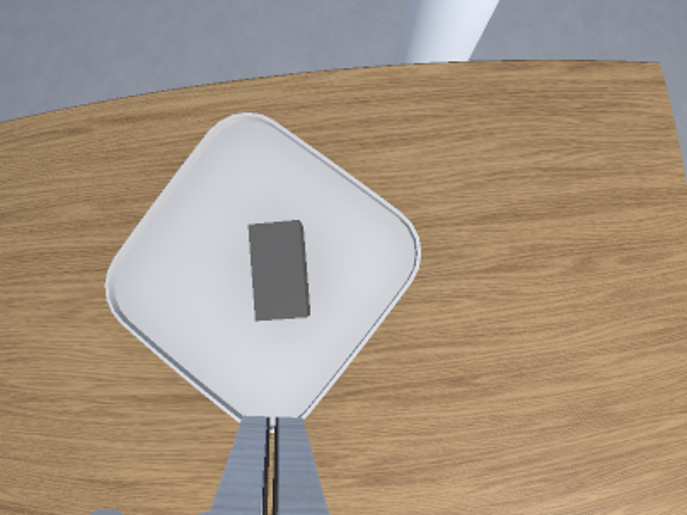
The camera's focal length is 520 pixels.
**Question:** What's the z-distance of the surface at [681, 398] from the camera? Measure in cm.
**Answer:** 36.2

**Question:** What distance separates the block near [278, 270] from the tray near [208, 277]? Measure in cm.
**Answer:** 6.7

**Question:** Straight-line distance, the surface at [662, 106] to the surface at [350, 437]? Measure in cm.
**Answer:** 37.5

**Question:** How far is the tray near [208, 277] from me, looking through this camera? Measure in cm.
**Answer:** 36.3

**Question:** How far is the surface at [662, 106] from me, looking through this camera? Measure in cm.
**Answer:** 37.6

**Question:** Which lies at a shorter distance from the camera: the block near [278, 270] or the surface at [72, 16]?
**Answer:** block near [278, 270]

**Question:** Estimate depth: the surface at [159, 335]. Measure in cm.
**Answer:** 36.1

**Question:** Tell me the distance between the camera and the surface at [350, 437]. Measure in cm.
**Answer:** 36.0

